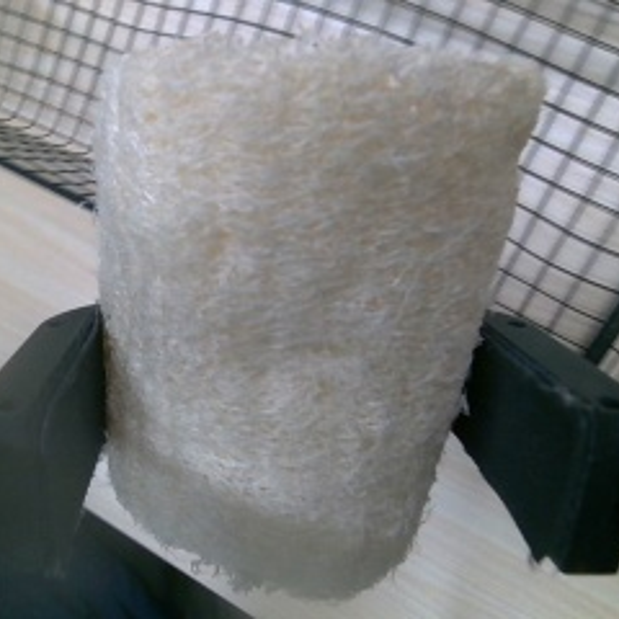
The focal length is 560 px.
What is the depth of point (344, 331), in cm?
7.1
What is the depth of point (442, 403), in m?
0.079
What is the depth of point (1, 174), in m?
0.322
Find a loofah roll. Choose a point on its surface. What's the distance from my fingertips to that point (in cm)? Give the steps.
Where the fingertips would meet: at (273, 341), depth ≈ 11.2 cm
Loofah roll: at (303, 321), depth ≈ 7.0 cm
Ahead = object depth − fingertip depth = 7.0 − 11.2 = -4.2 cm
Right of the fingertips ≈ 0.0 cm
Down from the fingertips ≈ -0.5 cm
Total distance = √(ahead² + right² + down²) = √((-4.2)² + 0.0² + (-0.5)²) = 4.2 cm
